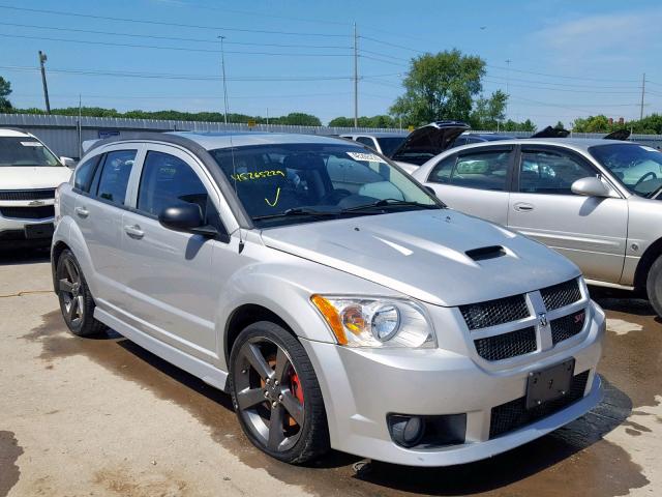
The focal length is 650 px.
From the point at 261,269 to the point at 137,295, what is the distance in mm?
1506

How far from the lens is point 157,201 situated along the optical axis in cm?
432

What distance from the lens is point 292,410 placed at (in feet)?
10.5

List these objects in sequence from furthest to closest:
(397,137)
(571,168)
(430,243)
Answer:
(397,137) > (571,168) > (430,243)

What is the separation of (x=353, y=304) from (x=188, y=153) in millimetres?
1755

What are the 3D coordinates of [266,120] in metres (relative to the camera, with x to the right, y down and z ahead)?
(-5.18, -10.24, 52.09)

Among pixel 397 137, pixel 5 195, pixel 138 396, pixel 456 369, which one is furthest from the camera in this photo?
pixel 397 137

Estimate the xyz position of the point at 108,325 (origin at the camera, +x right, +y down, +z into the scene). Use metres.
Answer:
(-1.71, 0.59, 4.98)

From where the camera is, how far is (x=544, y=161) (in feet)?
21.5

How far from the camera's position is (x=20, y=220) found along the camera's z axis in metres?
8.74

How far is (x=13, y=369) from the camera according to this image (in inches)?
193

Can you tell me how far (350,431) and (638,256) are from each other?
12.7 feet

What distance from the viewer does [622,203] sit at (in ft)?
19.0

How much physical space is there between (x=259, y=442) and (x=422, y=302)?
1.25 m

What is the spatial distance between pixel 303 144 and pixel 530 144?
3175mm

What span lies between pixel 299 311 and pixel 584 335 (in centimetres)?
148

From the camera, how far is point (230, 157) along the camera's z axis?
4.02m

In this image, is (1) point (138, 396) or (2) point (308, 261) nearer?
(2) point (308, 261)

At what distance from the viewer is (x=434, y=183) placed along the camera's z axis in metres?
7.39

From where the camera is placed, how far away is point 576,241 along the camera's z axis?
6066 millimetres

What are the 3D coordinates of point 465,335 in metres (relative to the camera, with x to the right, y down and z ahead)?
(0.58, 0.38, 2.81)

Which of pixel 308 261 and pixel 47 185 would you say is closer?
pixel 308 261

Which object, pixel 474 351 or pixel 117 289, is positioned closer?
pixel 474 351
